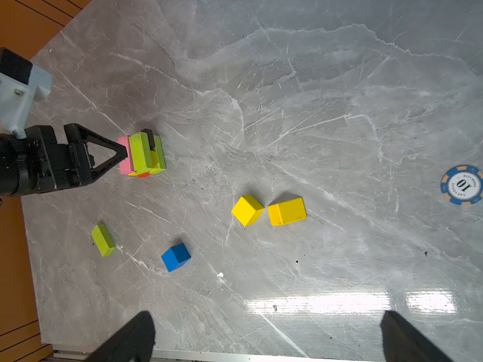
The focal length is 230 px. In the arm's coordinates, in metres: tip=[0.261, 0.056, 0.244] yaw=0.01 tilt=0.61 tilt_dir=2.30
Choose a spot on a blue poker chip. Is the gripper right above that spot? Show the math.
Blue poker chip: at (465, 181)
Where the gripper would land: (338, 228)
Offset right in the picture ≈ 0.132 m
Offset up in the picture ≈ 0.058 m
Picture right, in the arm's axes = (cos(yaw), sin(yaw)) = (cos(0.01), sin(0.01)) = (1.000, 0.010)
Picture up, in the arm's axes = (-sin(yaw), cos(yaw)) = (-0.010, 1.000)
Move = offset right × picture right + offset up × picture up = 0.132 × (1.000, 0.010) + 0.058 × (-0.010, 1.000) = (0.131, 0.059) m
Target = tip + move = (0.261, 0.056) + (0.131, 0.059) = (0.392, 0.115) m
Length of the move = √(0.131² + 0.059²) = 0.144 m
Lined up (within 0.02 m)? 0.144 ≥ 0.02, so no
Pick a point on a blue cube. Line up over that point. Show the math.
Blue cube: at (176, 256)
Where the gripper would land: (338, 228)
Offset right in the picture ≈ -0.257 m
Offset up in the picture ≈ -0.057 m
Picture right, in the arm's axes = (cos(yaw), sin(yaw)) = (cos(0.01), sin(0.01)) = (1.000, 0.010)
Picture up, in the arm's axes = (-sin(yaw), cos(yaw)) = (-0.010, 1.000)
Move = offset right × picture right + offset up × picture up = -0.257 × (1.000, 0.010) + (-0.057) × (-0.010, 1.000) = (-0.256, -0.060) m
Target = tip + move = (0.261, 0.056) + (-0.256, -0.060) = (0.005, -0.004) m
Length of the move = √((-0.256)² + (-0.060)²) = 0.263 m
Lined up before moving (within 0.02 m)? 0.263 ≥ 0.02, so no
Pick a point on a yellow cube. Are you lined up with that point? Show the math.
Yellow cube: at (247, 209)
Where the gripper would land: (338, 228)
Offset right in the picture ≈ -0.119 m
Offset up in the picture ≈ 0.022 m
Picture right, in the arm's axes = (cos(yaw), sin(yaw)) = (cos(0.01), sin(0.01)) = (1.000, 0.010)
Picture up, in the arm's axes = (-sin(yaw), cos(yaw)) = (-0.010, 1.000)
Move = offset right × picture right + offset up × picture up = -0.119 × (1.000, 0.010) + 0.022 × (-0.010, 1.000) = (-0.119, 0.021) m
Target = tip + move = (0.261, 0.056) + (-0.119, 0.021) = (0.142, 0.077) m
Length of the move = √((-0.119)² + 0.021²) = 0.121 m
Lined up (within 0.02 m)? 0.121 ≥ 0.02, so no
